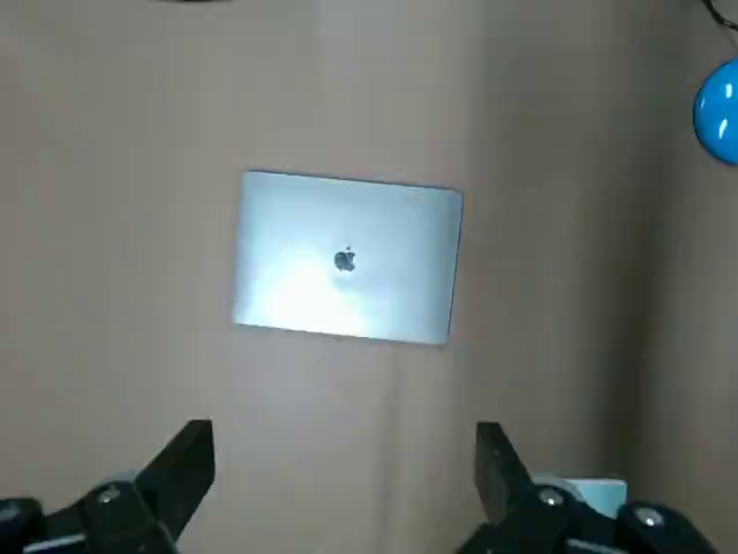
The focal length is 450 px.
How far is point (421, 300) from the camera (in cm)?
63.1
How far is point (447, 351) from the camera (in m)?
0.635
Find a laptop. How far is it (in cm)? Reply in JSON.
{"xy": [352, 259], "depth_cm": 62.9}
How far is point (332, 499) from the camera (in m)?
0.658
